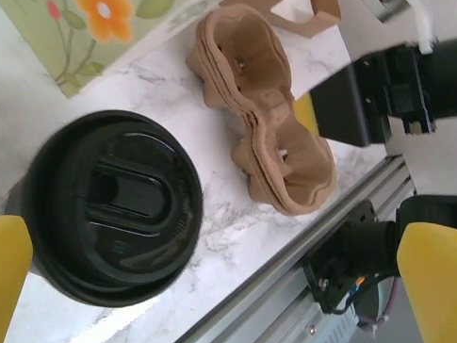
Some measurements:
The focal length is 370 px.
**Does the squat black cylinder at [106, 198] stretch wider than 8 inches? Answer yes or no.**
no

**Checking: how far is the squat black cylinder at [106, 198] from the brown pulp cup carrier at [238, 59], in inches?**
approx. 11.3 inches

